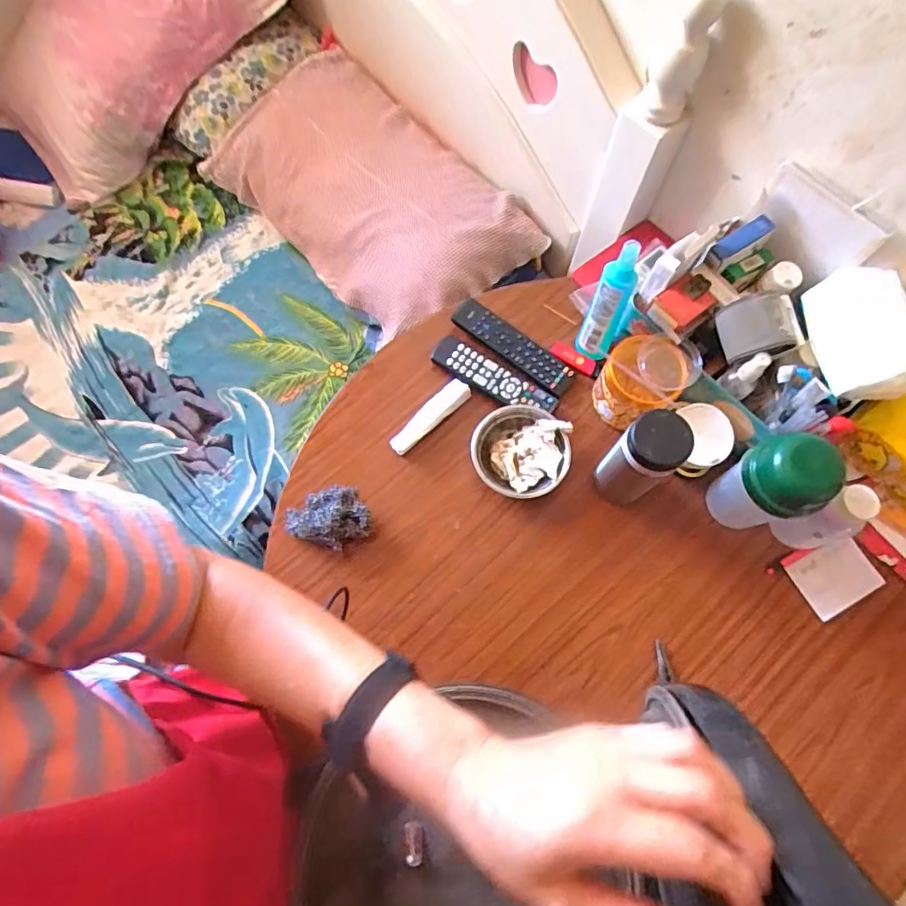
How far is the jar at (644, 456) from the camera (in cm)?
63.5
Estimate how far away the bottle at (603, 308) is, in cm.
69.3
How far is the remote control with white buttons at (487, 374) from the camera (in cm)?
76.3
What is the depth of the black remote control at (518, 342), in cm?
77.5
